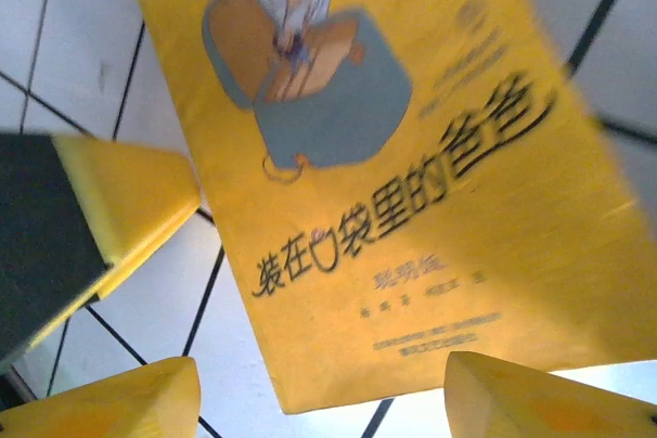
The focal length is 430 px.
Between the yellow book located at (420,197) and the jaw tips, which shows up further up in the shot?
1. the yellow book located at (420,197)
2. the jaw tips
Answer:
1.
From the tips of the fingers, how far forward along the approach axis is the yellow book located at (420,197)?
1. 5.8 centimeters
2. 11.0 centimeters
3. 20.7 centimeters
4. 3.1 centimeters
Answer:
1.
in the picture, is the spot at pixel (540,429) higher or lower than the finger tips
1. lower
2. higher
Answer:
1.
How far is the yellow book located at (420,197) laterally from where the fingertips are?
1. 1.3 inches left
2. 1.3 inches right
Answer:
2.
